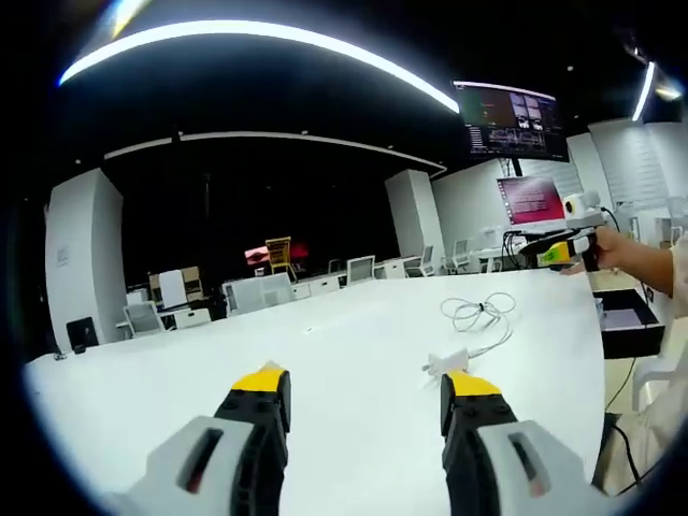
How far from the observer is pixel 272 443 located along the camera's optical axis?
0.189ft

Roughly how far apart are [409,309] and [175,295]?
2.242 m

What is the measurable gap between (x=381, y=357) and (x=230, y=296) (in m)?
1.486

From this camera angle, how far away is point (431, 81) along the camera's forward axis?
1.835 metres

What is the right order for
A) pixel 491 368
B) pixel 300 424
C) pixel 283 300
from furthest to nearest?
pixel 283 300 > pixel 491 368 > pixel 300 424

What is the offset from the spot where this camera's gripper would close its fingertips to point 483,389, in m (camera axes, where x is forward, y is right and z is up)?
(-0.045, 0.057, -0.005)

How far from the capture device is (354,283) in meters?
2.909

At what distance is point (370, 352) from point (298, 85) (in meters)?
2.599

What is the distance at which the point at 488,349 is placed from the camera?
272mm

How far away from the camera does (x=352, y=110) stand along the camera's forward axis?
2.440 metres

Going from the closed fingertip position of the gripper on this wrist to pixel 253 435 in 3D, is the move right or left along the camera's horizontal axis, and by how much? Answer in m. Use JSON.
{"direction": "left", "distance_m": 0.032}

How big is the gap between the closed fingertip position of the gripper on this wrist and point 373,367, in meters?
0.217

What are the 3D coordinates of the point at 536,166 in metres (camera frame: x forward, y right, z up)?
(2.941, 3.234, 1.818)

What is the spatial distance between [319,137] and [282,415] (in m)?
3.073

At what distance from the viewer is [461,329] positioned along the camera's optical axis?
377mm

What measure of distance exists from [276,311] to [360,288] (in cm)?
45.2

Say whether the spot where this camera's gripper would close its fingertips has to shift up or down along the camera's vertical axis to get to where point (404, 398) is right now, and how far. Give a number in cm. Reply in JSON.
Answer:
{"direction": "down", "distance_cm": 9.9}

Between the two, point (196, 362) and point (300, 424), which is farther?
point (196, 362)

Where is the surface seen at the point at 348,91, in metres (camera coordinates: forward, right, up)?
(2.101, -0.145, 2.036)

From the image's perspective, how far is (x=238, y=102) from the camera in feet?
5.556

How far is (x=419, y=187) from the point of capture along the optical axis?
4.205 m

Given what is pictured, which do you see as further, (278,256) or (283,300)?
(278,256)

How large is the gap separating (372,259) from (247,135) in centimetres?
226.5

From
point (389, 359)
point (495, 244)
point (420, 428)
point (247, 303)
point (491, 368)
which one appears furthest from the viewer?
point (495, 244)

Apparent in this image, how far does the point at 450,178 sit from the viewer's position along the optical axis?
444.2 centimetres

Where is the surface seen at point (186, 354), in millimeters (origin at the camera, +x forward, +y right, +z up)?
(440, -470, -240)

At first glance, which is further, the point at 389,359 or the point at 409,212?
the point at 409,212
